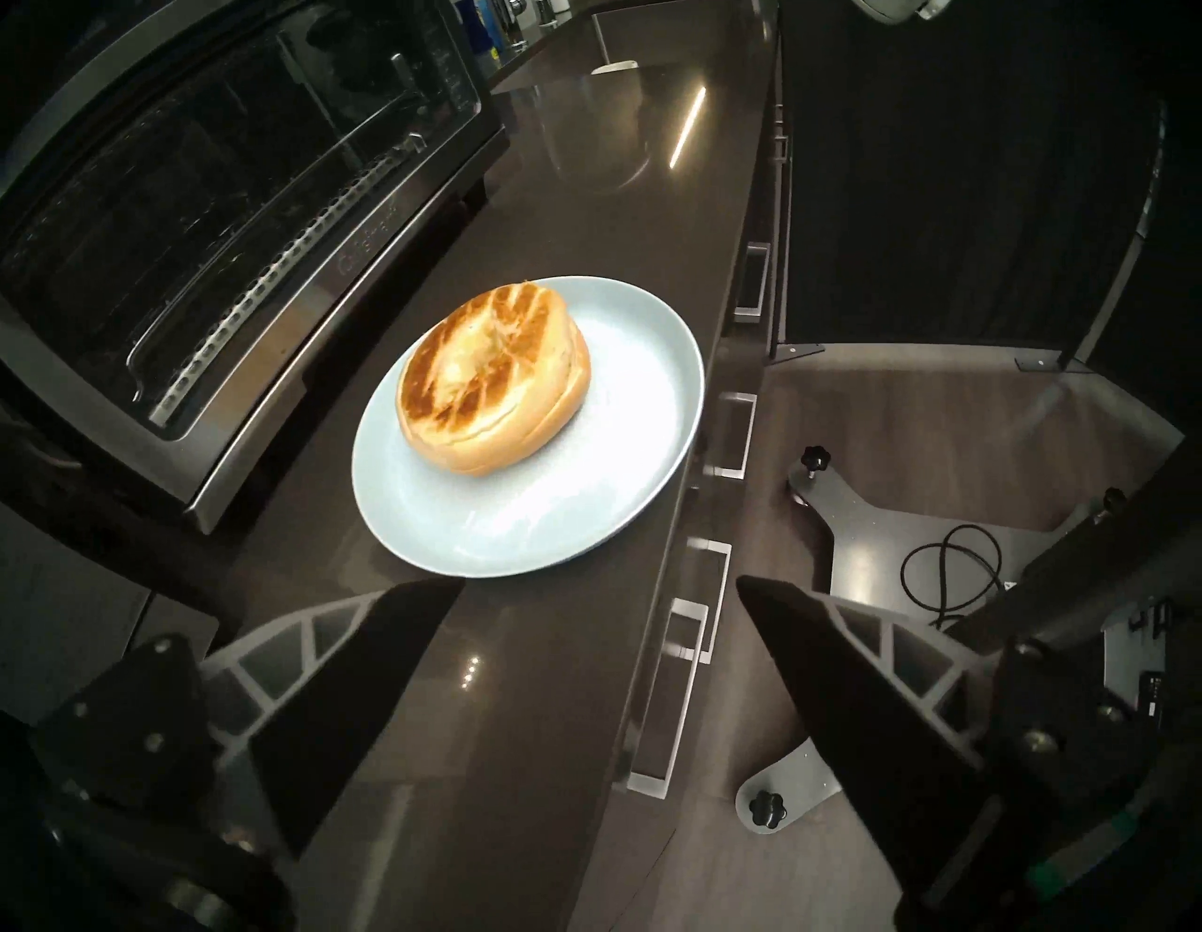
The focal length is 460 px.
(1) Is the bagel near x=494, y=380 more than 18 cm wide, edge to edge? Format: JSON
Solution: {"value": false}
